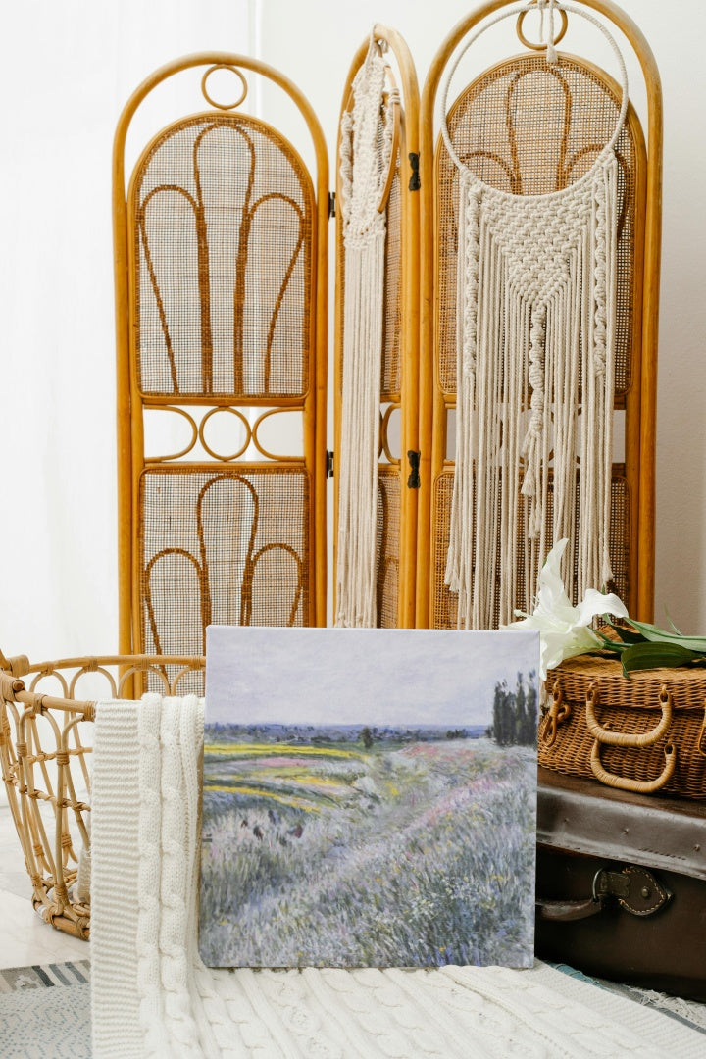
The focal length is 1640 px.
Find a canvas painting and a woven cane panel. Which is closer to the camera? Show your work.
Canvas painting: pixel (369, 797), depth ≈ 223.1 cm
Woven cane panel: pixel (534, 160), depth ≈ 279.9 cm
Compare the depths: 223.1 < 279.9
Closer: canvas painting
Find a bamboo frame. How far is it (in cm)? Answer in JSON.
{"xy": [129, 366], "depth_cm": 314.9}
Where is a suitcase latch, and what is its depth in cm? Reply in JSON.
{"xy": [630, 889], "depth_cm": 224.5}
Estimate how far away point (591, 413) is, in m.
2.762
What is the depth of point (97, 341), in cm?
372.7
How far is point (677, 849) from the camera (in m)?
2.214
